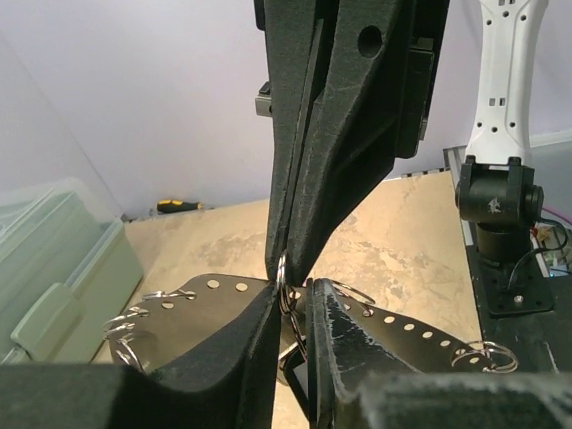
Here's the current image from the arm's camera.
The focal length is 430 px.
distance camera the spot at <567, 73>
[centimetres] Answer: Maybe 65 centimetres.
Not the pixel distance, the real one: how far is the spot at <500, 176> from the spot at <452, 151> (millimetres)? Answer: Roughly 349 millimetres.
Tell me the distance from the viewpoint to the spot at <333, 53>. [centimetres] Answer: Approximately 13 centimetres.
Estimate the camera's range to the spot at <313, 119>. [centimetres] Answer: It's roughly 14 centimetres from the lens.
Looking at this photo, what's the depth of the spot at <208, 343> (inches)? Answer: Maybe 4 inches.
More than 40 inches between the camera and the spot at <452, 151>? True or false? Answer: false
